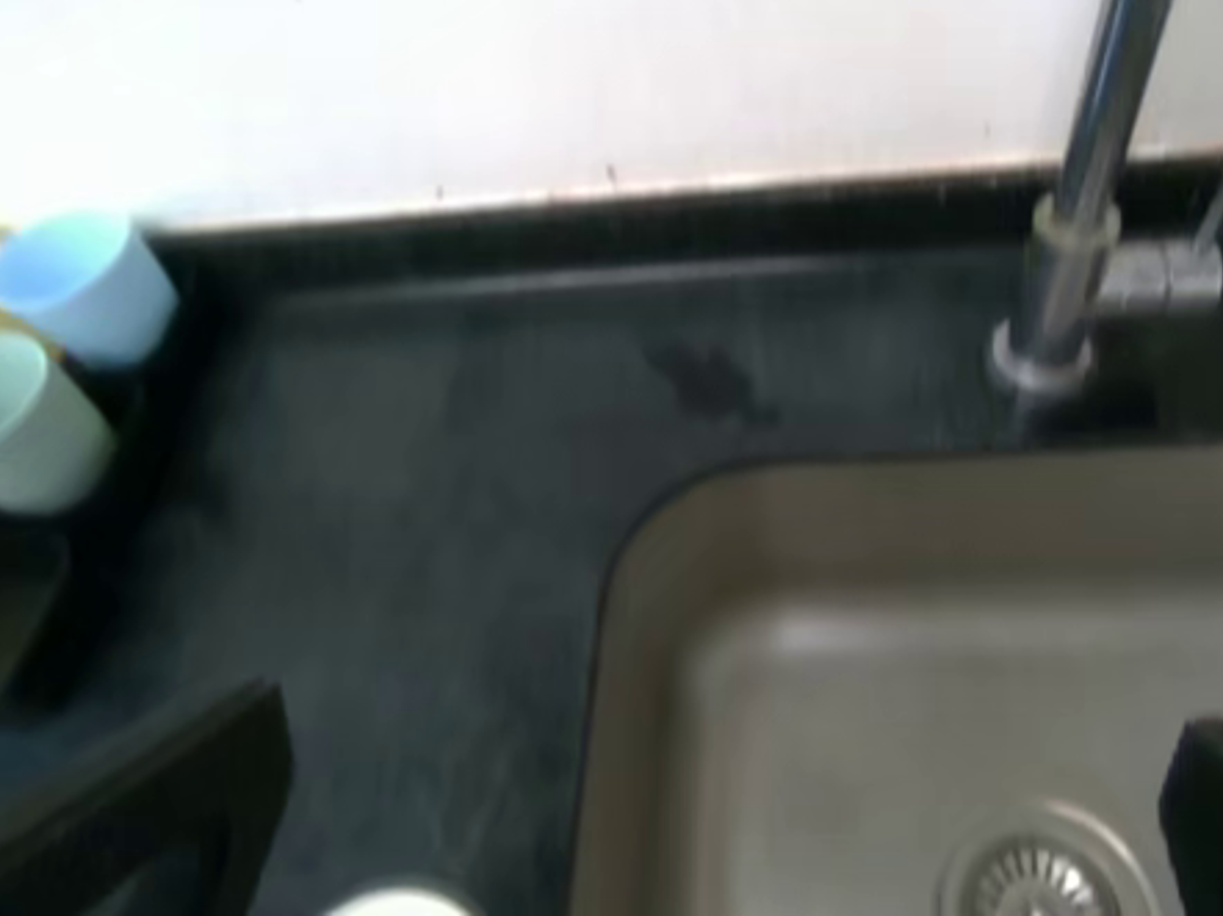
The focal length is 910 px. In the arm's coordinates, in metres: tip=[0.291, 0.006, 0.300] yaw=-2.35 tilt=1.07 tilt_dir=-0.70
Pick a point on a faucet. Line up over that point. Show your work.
Faucet: pixel (1097, 278)
Where the gripper would land: below the image
Gap right in the image ≈ 0.130 m
Gap up in the image ≈ 0.259 m
Image right, in the arm's axes = (cos(yaw), sin(yaw)) = (cos(-2.35), sin(-2.35)) = (-0.703, -0.711)
Image up, in the arm's axes = (-sin(yaw), cos(yaw)) = (0.711, -0.703)
Move = gap right × image right + gap up × image up = 0.130 × (-0.703, -0.711) + 0.259 × (0.711, -0.703) = (0.093, -0.275) m
New position = tip + move = (0.291, 0.006) + (0.093, -0.275) = (0.384, -0.269) m
Distance to move = √(0.093² + (-0.275)²) = 0.290 m
Lined up before the move (within 0.02 m)? 0.290 ≥ 0.02, so no
